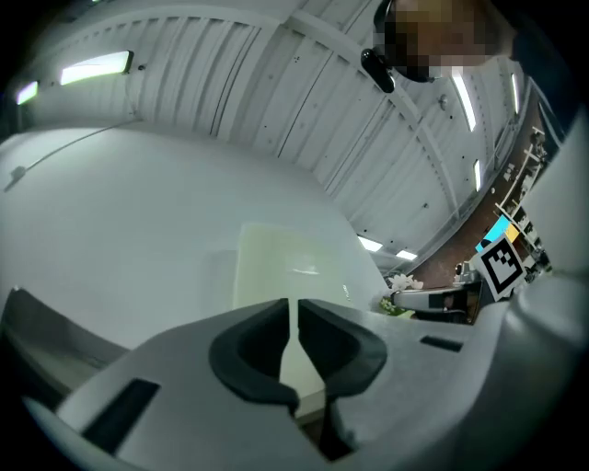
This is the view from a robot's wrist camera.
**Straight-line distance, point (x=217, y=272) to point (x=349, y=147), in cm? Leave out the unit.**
178

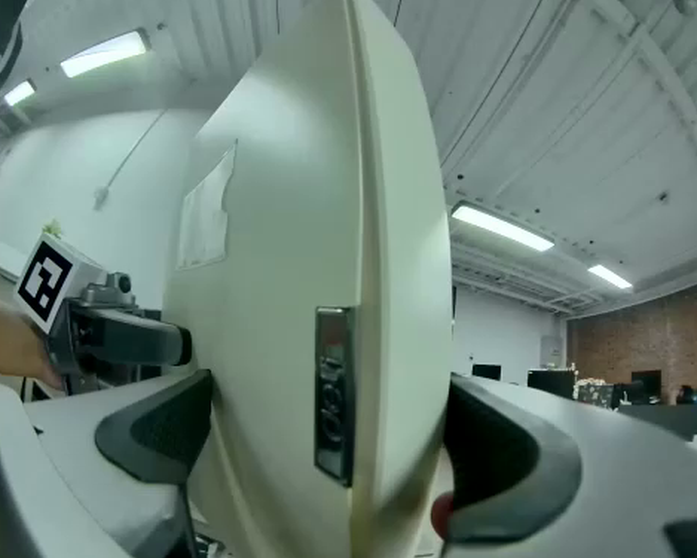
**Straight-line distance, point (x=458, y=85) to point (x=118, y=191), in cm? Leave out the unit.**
233

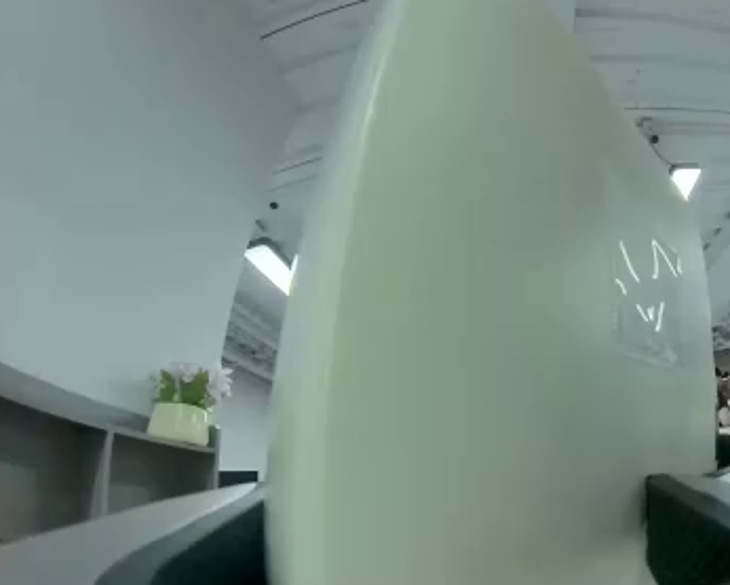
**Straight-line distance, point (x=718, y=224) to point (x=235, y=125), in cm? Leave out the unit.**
369

